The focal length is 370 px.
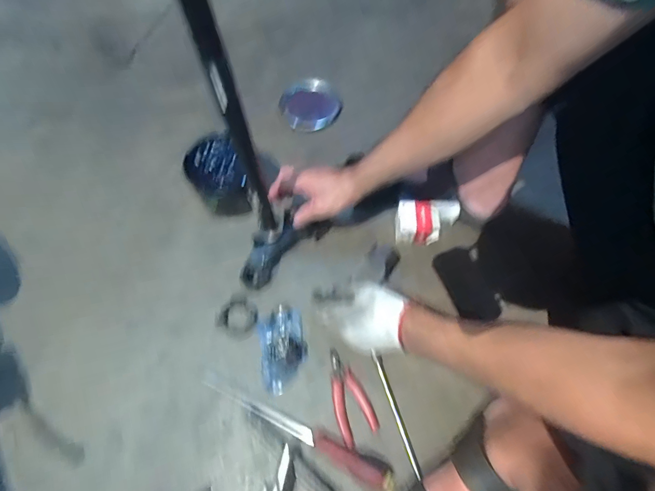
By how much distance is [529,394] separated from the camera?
305mm

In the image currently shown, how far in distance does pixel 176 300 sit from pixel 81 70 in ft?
2.104

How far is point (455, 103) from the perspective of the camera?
41.3 centimetres

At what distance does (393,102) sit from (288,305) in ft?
1.634

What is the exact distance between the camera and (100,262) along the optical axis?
2.054 ft

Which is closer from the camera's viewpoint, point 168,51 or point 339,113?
point 339,113

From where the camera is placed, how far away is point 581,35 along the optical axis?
1.004 feet

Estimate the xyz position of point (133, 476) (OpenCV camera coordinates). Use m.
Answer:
(-0.270, 0.321, 0.516)

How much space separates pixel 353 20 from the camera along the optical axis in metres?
0.955

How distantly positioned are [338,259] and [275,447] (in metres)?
0.304

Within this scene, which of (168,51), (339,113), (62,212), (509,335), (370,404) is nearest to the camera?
(509,335)

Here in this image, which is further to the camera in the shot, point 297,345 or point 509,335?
point 297,345

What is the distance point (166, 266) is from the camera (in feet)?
2.130

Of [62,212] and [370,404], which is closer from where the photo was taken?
[370,404]

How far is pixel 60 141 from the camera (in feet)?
2.624

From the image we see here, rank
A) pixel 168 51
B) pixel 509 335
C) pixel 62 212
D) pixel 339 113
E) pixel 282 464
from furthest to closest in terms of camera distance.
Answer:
pixel 168 51 > pixel 339 113 > pixel 62 212 > pixel 282 464 > pixel 509 335

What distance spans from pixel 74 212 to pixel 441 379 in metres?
0.683

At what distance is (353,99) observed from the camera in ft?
2.650

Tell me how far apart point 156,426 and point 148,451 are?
33mm

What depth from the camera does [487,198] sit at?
23.86 inches

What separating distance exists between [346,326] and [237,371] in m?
0.202

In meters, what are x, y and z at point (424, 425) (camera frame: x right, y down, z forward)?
(0.140, 0.260, 0.536)

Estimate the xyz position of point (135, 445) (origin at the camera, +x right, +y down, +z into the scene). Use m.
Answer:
(-0.274, 0.285, 0.530)
